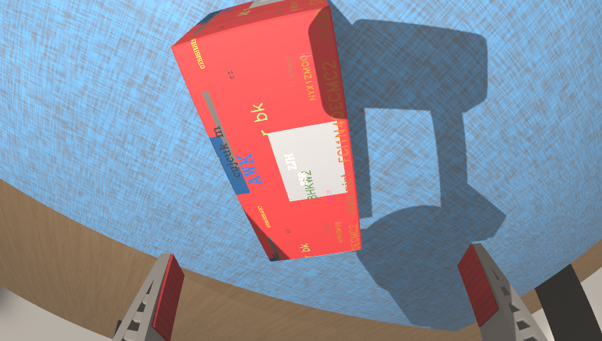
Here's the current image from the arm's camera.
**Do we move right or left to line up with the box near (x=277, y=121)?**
left

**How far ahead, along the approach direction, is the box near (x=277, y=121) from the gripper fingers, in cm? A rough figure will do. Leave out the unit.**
5

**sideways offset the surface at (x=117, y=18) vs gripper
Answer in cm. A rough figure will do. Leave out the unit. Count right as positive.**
-12

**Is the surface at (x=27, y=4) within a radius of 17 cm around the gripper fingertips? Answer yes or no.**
no

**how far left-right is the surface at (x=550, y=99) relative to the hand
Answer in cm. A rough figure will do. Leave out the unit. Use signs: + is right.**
19

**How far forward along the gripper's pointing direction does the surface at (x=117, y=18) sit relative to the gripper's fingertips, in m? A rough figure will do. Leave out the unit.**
0.11

